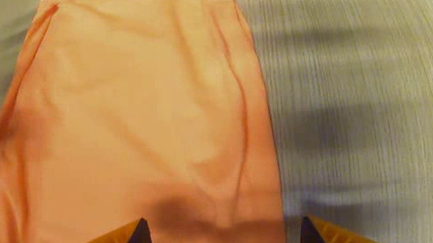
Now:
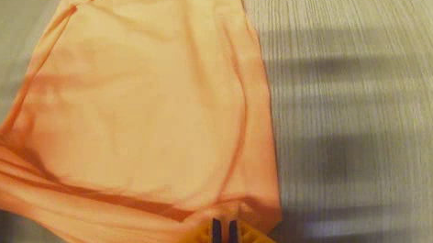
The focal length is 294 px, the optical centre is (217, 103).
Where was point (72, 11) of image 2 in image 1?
[54, 10]
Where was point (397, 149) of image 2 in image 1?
[401, 140]
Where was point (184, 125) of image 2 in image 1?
[181, 125]
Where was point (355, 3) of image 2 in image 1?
out of view
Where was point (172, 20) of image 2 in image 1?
[159, 14]
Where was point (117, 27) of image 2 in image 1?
[102, 25]
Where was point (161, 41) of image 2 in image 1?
[149, 37]
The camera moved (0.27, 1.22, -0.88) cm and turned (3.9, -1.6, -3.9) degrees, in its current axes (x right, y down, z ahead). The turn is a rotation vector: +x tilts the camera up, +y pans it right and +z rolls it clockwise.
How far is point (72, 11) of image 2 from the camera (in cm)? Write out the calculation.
Same point in image 1: (54, 10)
Lens distortion: too large to triangulate
Depth ≈ 33.0 cm
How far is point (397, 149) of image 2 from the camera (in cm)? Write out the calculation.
Same point in image 1: (401, 140)
Lens distortion: too large to triangulate
Depth ≈ 17.3 cm
